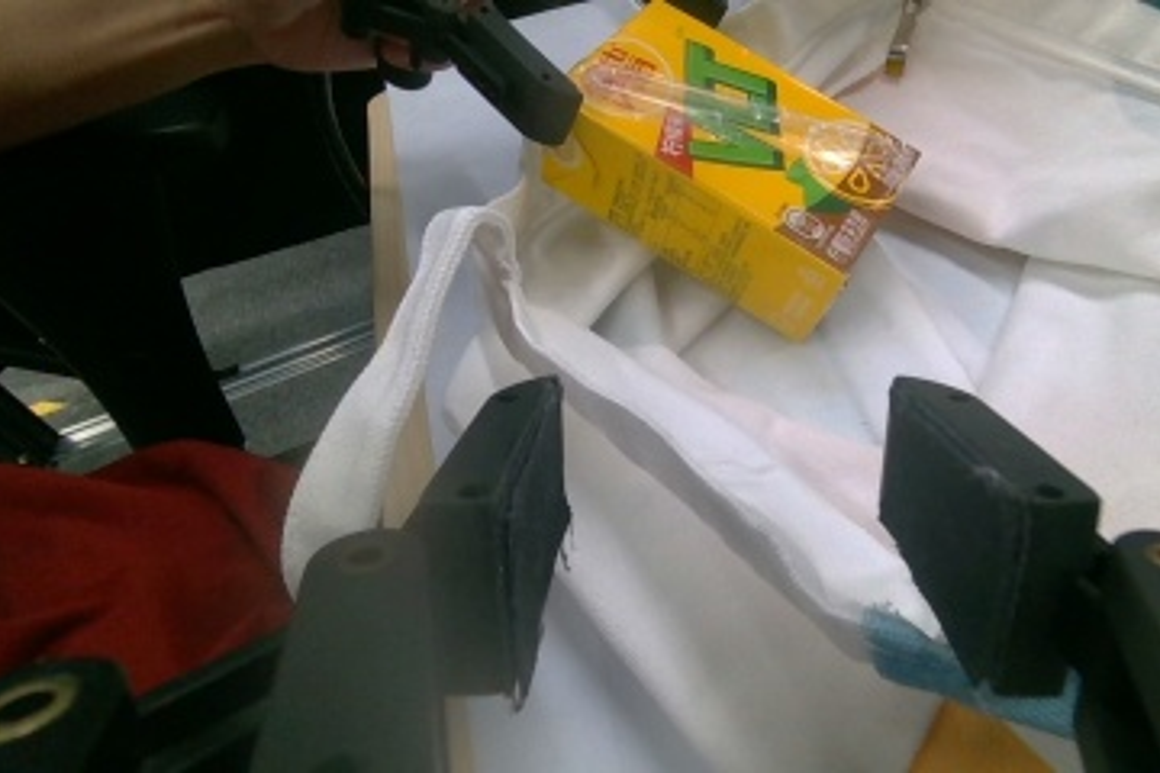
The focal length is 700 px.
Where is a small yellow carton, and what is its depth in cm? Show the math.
Location: (742, 172)
Edge pixels: (573, 69), (863, 250)
Span in the image = √((863 − 573)² + (250 − 69)²) = 342 px
Physical span ≈ 10.5 cm
Depth = focal length × physical span / span in the image = 700 × 10.5 / 342 = 21.5 cm
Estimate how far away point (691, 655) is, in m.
0.14
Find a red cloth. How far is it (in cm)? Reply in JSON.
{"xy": [130, 552], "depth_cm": 27.6}
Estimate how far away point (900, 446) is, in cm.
9.6
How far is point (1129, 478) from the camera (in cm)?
16.5
